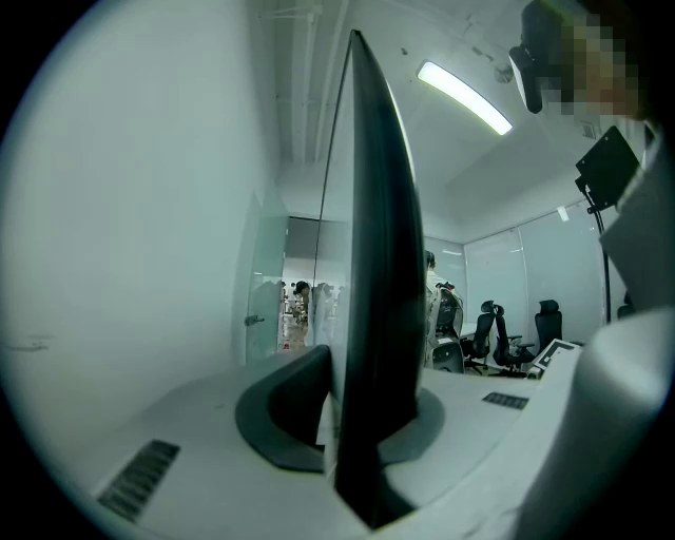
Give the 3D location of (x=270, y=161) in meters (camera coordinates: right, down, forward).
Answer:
(-0.838, -1.336, 1.676)

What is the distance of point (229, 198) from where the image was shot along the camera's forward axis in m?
0.974

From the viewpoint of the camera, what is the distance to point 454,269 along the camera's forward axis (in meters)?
2.523

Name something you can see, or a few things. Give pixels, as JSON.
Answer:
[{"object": "ceiling strip light", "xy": [464, 97]}]

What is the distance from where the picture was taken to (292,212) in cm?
199.3

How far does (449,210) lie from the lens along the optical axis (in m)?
2.631

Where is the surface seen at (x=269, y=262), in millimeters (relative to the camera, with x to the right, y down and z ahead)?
(-769, -76, 1706)

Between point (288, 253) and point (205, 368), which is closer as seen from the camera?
point (205, 368)

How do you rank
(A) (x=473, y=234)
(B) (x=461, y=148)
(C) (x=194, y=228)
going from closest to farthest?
(C) (x=194, y=228)
(B) (x=461, y=148)
(A) (x=473, y=234)

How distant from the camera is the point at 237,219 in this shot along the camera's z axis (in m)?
1.142

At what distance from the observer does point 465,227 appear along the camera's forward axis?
2.583 metres

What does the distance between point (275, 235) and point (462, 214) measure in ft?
11.214

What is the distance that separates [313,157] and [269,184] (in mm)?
901

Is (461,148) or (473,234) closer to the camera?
(461,148)

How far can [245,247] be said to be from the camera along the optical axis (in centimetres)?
132.7

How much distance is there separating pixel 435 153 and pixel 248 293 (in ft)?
10.856

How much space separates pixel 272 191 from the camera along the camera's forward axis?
1806 mm

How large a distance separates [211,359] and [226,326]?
0.276 meters
